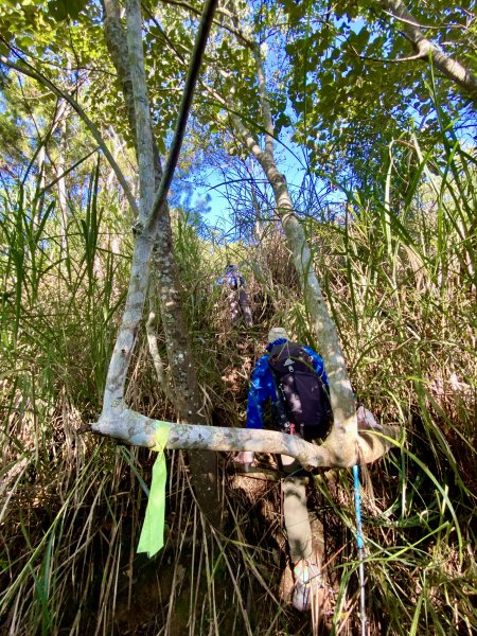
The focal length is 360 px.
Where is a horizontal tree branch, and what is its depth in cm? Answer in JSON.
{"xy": [244, 440], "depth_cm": 103.9}
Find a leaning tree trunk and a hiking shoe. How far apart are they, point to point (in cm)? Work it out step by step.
Leaning tree trunk: pixel (310, 283), depth ≈ 165.6 cm
Hiking shoe: pixel (305, 585), depth ≈ 162.9 cm
Gap in the image plane ≈ 136.7 cm
Depth gap = 165.6 - 162.9 = 2.7 cm
Distance = sqrt(gap in the image plane^2 + depth gap^2) = sqrt(136.7^2 + 2.7^2) = 136.7 cm
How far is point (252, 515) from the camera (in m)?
1.885
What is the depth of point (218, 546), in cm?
167.2
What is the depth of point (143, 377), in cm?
198.3
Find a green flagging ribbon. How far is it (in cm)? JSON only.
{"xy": [156, 499], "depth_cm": 84.0}
